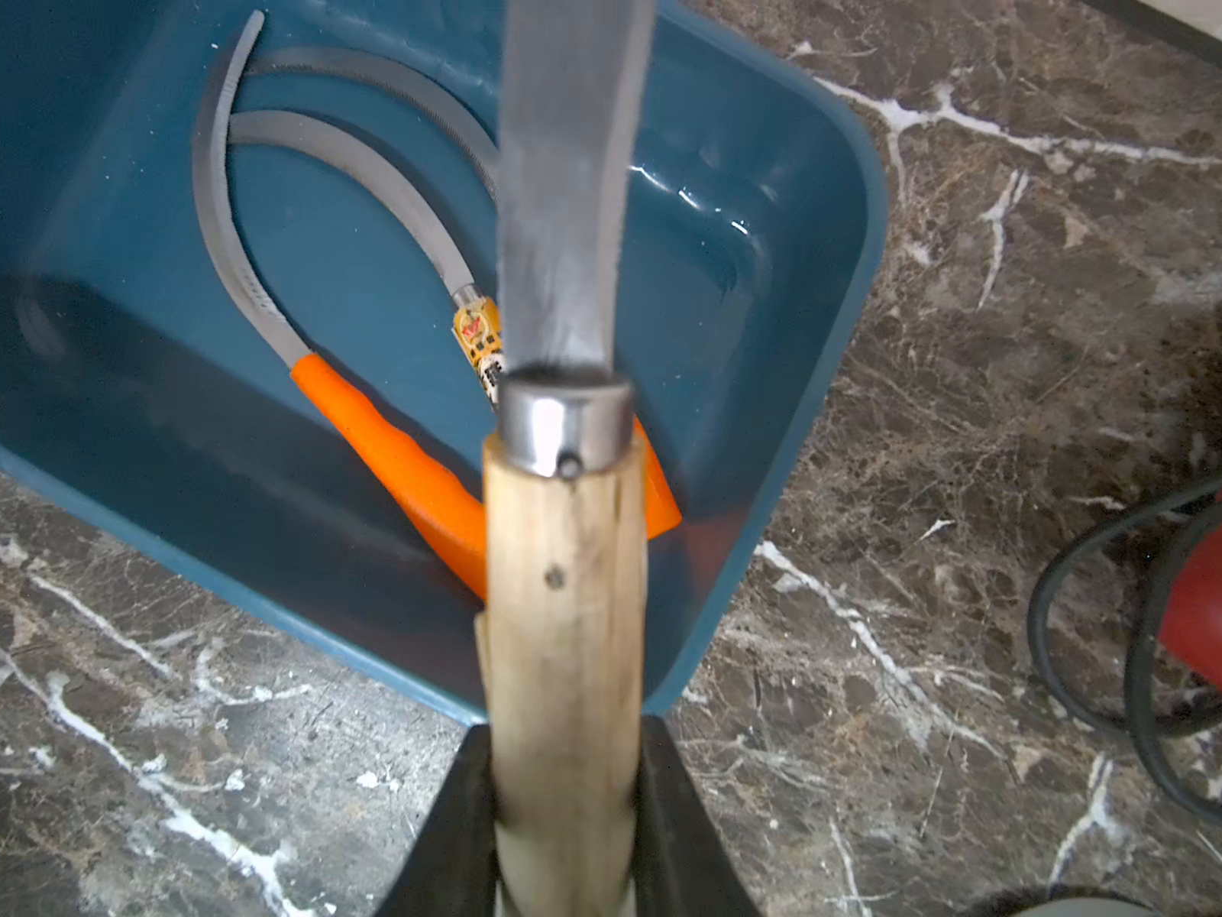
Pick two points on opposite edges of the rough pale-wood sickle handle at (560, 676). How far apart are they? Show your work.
True size ≈ 2.1 cm
Opposite edges: (483, 674), (641, 679)
Size in pixels = √((641 − 483)² + (679 − 674)²) = 158 px
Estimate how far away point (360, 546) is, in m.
0.23
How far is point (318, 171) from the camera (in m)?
0.25
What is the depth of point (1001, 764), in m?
0.24
